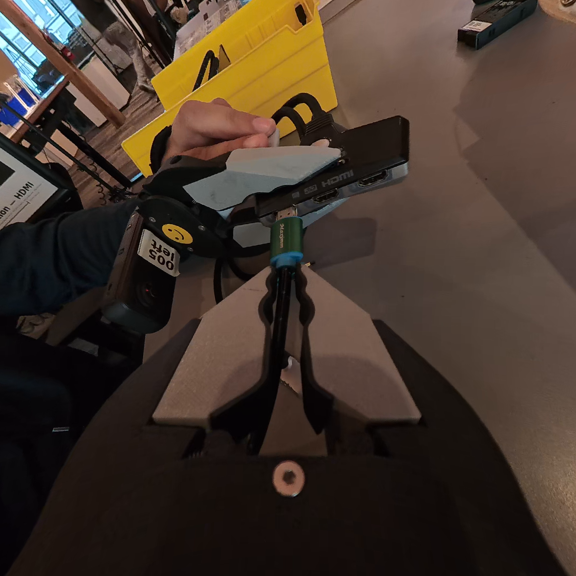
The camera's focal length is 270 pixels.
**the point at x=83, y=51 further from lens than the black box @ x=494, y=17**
yes

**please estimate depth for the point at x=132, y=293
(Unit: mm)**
186

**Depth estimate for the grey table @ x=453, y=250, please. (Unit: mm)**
194

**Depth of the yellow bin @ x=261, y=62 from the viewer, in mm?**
300

